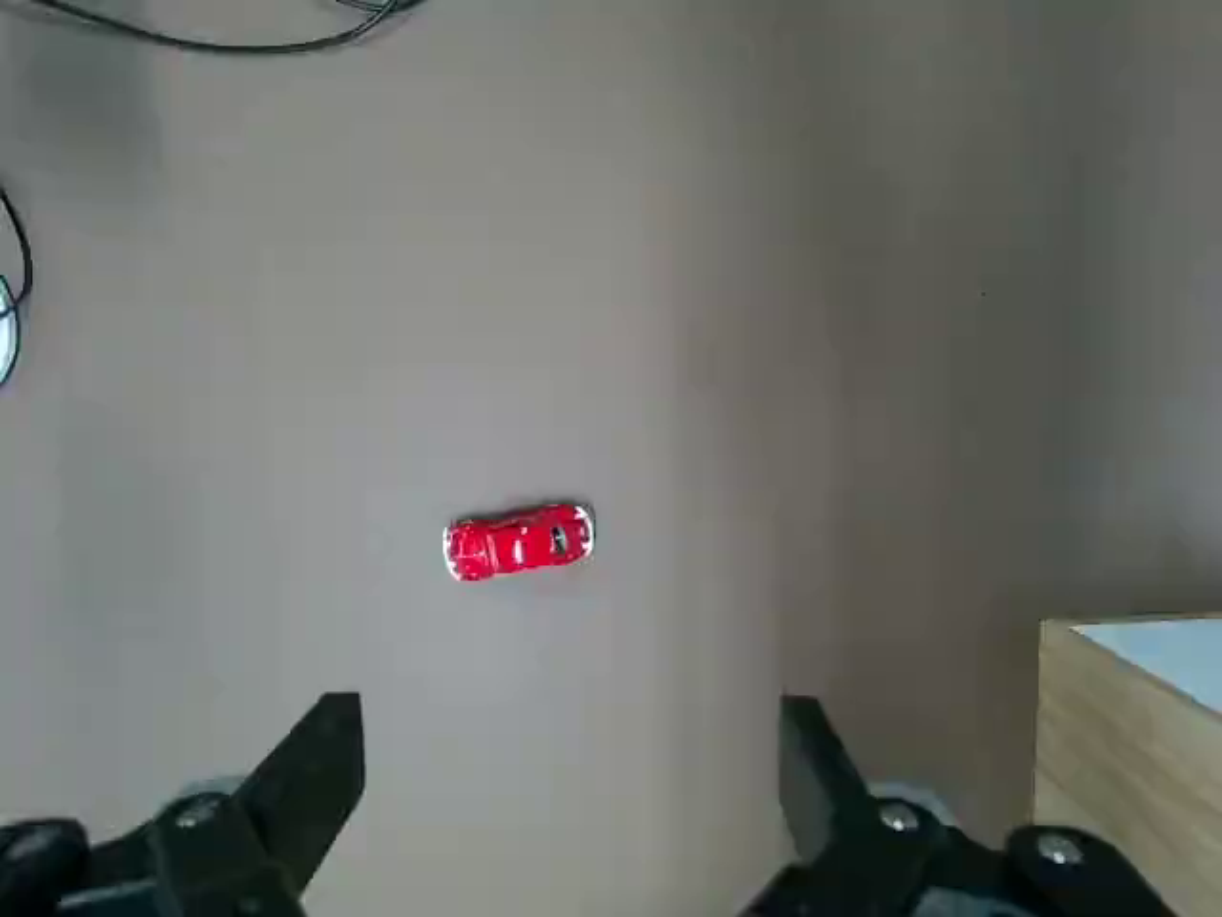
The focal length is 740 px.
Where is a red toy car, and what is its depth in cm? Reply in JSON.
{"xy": [548, 535], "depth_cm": 56.4}
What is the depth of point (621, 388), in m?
0.570
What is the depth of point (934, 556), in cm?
58.6
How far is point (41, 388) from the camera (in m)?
0.575
